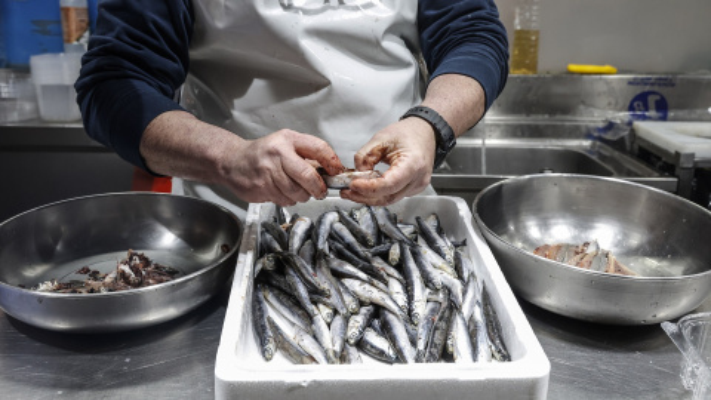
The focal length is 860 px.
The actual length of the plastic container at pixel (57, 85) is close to 15 cm.
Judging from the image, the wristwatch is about 7 cm long.
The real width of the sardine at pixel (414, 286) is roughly 2 cm.
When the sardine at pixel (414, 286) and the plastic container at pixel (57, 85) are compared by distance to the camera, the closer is the sardine.
